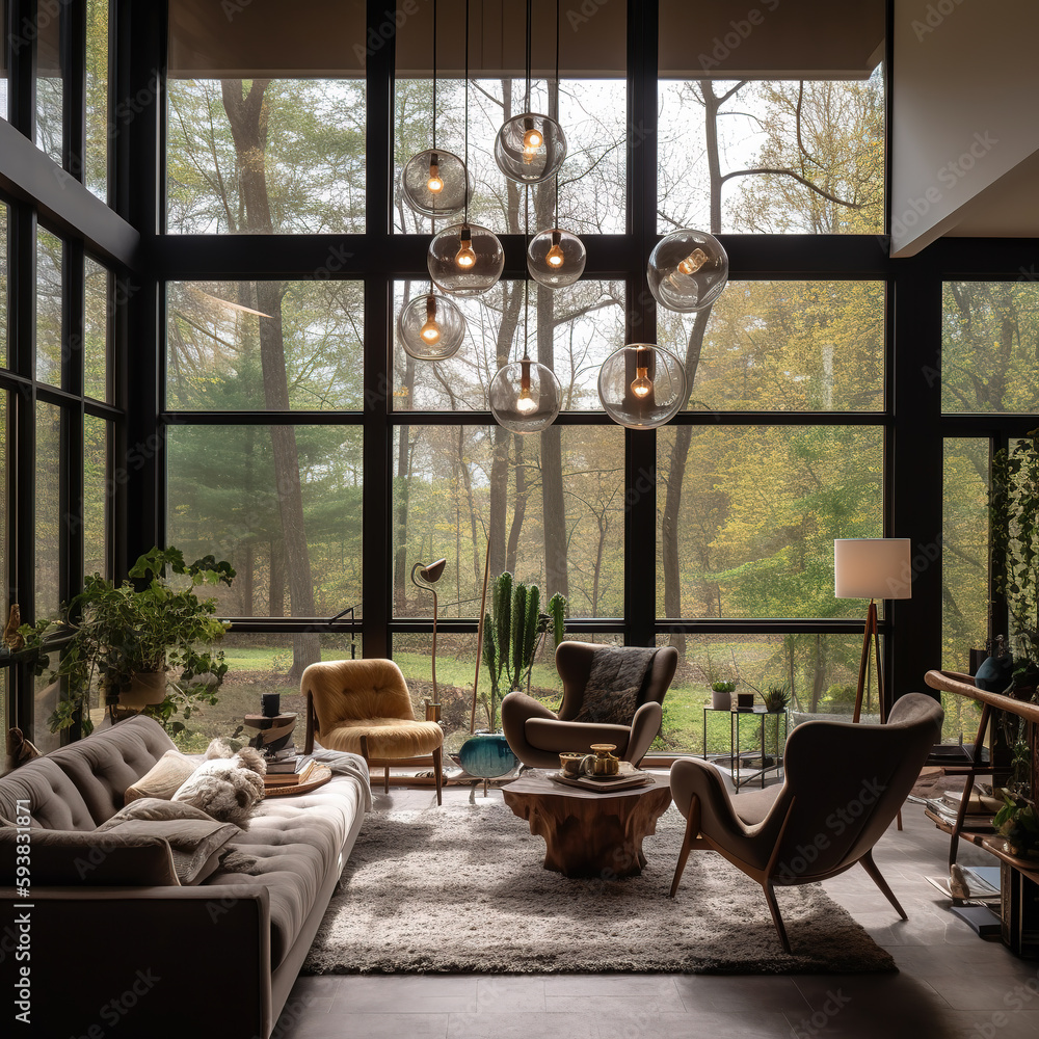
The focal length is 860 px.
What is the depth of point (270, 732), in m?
4.062
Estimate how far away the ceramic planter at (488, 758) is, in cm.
501.6
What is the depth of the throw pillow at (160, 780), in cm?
322.1
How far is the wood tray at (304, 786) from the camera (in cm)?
372.3
